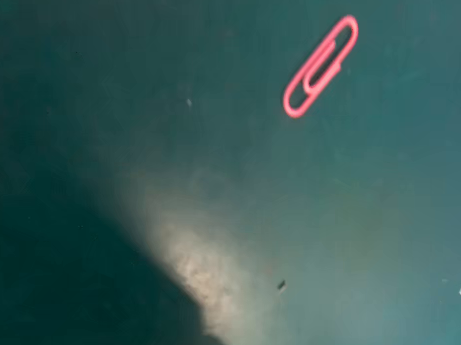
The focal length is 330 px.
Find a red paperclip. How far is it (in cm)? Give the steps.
Pixel: (314, 88)
Endpoints: (285, 111), (357, 23)
Apparent size = sqrt((357 - 285)**2 + (111 - 23)**2) = 114 px
True size ~ 2.9 cm
Depth = focal length * true size / apparent size = 330 * 2.9 / 114 = 8.4 cm
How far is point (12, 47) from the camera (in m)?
0.056
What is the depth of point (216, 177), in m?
0.084
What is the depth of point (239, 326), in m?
0.107
